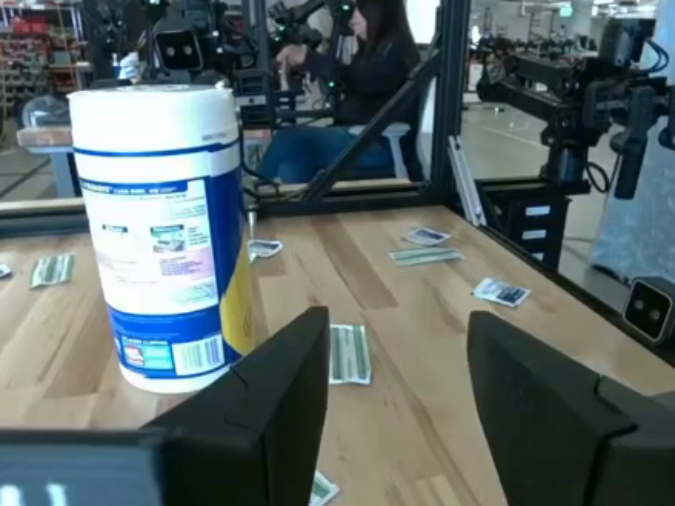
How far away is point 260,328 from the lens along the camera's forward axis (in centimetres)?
48.5

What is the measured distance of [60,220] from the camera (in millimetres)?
743

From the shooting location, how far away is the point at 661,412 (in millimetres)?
63

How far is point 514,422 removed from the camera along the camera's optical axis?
8.3 centimetres

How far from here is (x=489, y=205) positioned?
0.802 meters

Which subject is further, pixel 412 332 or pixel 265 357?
pixel 412 332

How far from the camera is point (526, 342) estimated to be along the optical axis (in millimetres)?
88

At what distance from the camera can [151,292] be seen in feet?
1.170

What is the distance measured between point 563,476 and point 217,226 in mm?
304

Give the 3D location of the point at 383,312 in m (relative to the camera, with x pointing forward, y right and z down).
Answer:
(0.508, 0.047, 0.061)

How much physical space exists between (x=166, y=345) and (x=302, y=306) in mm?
178

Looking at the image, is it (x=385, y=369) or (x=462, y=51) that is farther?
(x=462, y=51)

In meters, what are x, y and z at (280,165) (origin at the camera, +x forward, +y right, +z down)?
(1.808, -0.203, -0.316)

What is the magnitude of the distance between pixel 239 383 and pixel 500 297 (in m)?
0.502

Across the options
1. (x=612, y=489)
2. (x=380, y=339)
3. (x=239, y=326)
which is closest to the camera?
(x=612, y=489)

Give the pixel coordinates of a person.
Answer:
(368,53)

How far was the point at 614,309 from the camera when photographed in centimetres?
47.2

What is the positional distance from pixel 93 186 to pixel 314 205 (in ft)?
1.621
